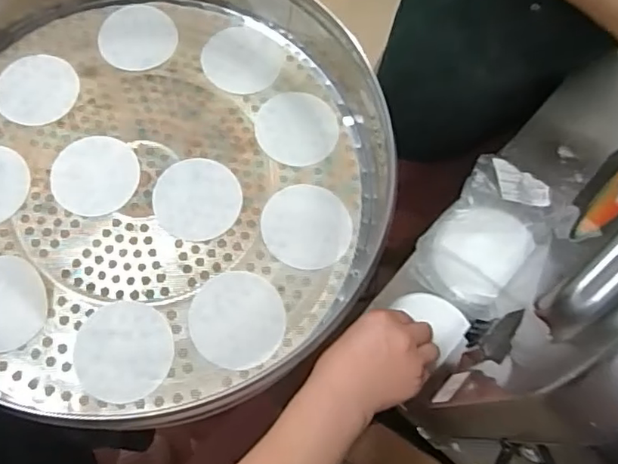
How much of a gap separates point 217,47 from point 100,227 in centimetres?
26.7

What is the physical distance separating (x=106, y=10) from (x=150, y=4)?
5.6cm

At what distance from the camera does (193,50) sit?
2.130ft

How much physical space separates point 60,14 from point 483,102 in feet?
1.823

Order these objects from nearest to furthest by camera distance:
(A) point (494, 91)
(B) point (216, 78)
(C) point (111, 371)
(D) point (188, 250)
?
(C) point (111, 371) → (D) point (188, 250) → (B) point (216, 78) → (A) point (494, 91)

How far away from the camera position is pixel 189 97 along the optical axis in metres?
0.625

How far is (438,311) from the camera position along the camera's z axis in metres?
0.581

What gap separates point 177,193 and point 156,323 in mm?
143

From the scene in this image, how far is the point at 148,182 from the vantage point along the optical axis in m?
0.584

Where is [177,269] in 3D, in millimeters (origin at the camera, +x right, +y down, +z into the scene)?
(-139, 39, 559)

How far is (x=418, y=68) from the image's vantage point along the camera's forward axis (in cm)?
71.3

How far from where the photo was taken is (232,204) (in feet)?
1.927

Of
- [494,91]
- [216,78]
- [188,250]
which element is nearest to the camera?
[188,250]

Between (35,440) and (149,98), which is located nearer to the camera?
(35,440)

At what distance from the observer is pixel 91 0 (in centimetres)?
64.9

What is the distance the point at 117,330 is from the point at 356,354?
23.5 cm

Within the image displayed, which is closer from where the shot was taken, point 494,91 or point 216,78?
point 216,78

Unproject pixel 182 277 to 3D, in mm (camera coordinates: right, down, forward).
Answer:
(-132, 47, 557)

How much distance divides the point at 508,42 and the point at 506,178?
0.167 meters

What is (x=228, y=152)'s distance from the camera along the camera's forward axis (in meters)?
0.611

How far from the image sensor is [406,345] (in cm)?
48.2

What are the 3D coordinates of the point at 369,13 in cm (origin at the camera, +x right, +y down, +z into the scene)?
(17.7, -66.5, 167.4)

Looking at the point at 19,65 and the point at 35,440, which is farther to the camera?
the point at 19,65
